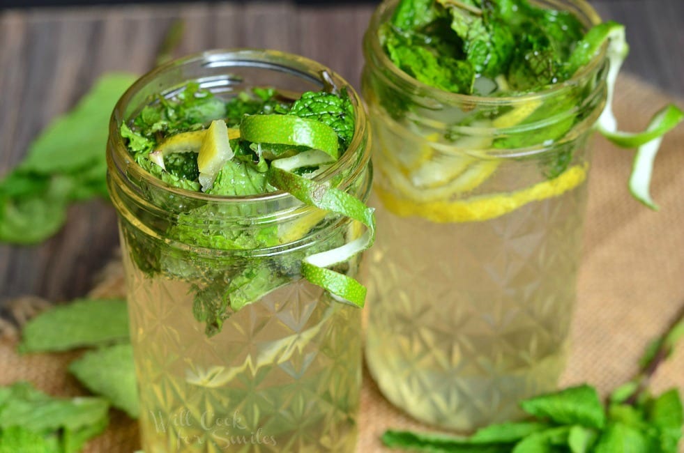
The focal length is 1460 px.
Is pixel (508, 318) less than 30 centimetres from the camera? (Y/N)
N.
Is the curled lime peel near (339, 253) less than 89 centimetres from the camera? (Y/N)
Y.
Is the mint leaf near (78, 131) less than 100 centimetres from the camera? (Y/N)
Y.
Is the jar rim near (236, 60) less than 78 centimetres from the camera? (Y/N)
Y.
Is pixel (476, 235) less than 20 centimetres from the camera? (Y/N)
N.
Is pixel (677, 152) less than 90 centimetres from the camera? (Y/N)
Y.
